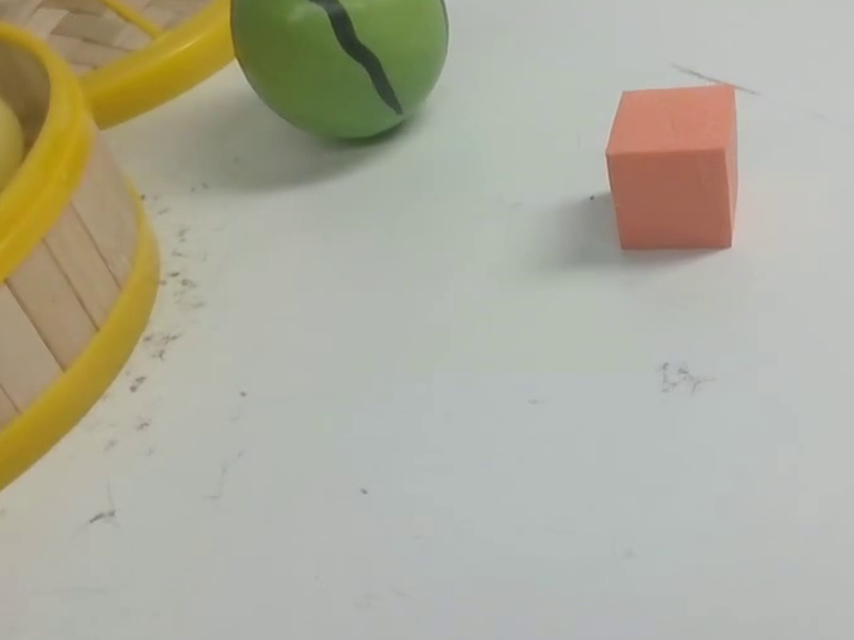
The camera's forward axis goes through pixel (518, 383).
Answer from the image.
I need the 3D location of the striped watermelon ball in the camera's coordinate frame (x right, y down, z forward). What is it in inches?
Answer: (-2.3, -4.6, 14.5)
